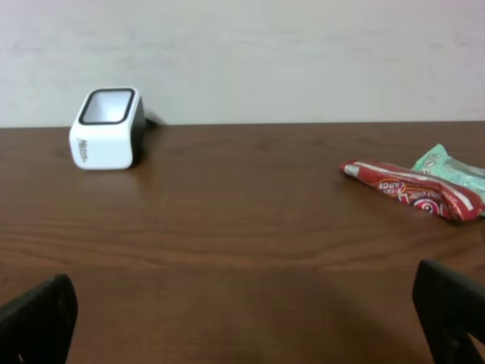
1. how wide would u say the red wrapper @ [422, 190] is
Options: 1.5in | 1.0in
1.5in
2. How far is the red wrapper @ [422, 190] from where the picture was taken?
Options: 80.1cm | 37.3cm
37.3cm
